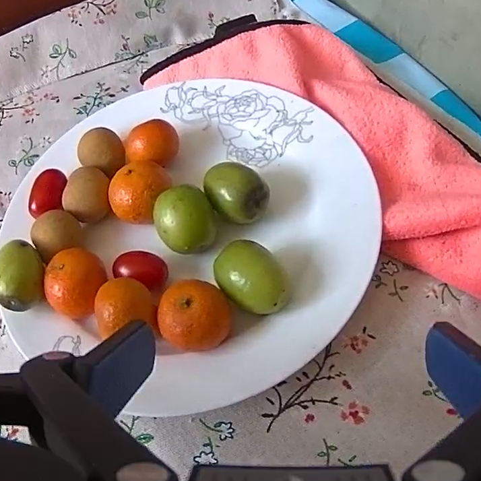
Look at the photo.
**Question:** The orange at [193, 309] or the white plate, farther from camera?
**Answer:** white plate

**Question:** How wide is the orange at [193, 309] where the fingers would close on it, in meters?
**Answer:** 0.03

